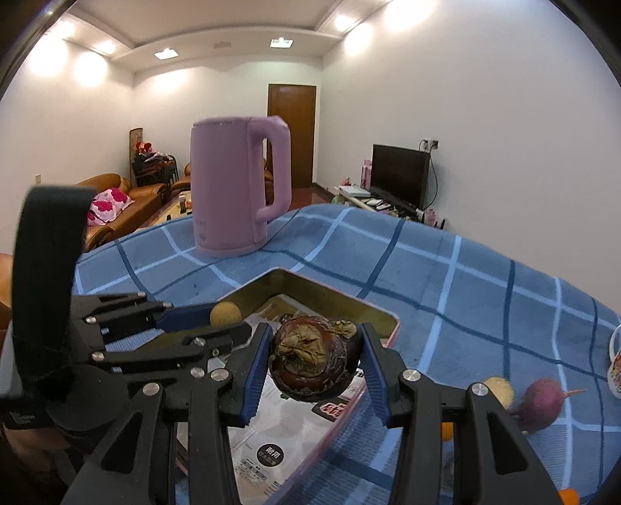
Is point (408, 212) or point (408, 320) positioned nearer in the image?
point (408, 320)

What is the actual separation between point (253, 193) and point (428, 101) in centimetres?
184.4

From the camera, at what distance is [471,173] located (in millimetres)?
1199

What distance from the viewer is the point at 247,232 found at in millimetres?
375

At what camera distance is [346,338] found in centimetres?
10.1

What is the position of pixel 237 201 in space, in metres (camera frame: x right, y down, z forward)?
(-0.117, -0.103, 0.345)

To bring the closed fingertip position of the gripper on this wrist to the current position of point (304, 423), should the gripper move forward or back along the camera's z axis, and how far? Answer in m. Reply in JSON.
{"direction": "forward", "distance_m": 0.023}

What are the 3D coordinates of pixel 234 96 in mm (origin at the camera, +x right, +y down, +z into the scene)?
(-1389, -2992, 3197)

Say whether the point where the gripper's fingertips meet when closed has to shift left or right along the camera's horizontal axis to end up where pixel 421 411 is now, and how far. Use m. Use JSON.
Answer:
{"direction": "right", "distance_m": 0.030}

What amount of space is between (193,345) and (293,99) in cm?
452.6

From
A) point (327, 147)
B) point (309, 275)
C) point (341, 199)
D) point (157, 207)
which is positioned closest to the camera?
point (309, 275)

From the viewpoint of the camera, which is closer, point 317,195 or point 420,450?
point 420,450

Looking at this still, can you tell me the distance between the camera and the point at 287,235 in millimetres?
425

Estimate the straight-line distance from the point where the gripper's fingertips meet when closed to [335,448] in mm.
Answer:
94

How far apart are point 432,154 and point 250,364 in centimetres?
191.3

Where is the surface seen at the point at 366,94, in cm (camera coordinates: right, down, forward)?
(60.7, -197.7, 215.8)

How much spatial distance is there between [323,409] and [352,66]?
3495mm

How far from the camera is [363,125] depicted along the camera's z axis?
2.395m

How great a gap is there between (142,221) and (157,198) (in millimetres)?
599

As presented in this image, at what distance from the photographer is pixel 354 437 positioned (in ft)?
0.466

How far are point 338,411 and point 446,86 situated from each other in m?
1.955

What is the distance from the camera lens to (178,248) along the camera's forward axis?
394 mm

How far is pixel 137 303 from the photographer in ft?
0.463

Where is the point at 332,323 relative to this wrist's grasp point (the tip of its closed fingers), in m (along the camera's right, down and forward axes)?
(0.007, -0.011, -0.022)

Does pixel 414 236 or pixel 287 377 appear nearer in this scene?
pixel 287 377

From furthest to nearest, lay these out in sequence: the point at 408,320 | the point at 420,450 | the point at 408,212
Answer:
the point at 408,212 → the point at 408,320 → the point at 420,450

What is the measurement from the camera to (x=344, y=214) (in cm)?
42.1
